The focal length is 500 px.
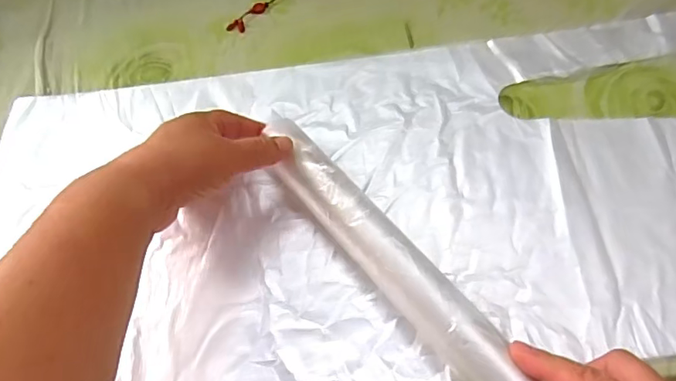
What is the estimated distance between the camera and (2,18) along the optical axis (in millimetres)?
569

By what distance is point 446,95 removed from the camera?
46.3cm

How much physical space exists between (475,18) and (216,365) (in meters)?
0.402

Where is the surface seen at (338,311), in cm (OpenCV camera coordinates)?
(0.1, 9.0, 38.0)

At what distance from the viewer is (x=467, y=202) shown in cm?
41.1

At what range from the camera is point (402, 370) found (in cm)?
35.7

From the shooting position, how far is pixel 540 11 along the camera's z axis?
0.505 meters

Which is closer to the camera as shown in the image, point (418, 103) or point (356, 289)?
point (356, 289)

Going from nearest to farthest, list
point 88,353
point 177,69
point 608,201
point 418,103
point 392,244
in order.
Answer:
point 88,353, point 392,244, point 608,201, point 418,103, point 177,69

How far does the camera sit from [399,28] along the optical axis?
0.508m

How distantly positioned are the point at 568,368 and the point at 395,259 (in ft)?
0.405

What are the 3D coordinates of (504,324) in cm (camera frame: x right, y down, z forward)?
(12.0, 9.6, 36.1)

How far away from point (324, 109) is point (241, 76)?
9.4 centimetres

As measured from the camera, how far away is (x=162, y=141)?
33.7cm

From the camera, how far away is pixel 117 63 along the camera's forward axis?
20.64 inches

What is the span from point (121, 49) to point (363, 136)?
28.3 cm

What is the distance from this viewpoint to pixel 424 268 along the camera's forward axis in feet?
1.139

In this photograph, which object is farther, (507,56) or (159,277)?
(507,56)

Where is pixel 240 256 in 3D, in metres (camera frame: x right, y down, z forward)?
(-0.078, 0.052, 0.411)

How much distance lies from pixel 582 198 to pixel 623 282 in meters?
0.070

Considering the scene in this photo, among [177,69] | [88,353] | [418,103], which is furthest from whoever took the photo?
[177,69]

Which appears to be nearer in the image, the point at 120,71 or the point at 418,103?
the point at 418,103

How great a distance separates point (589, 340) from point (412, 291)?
0.421 feet
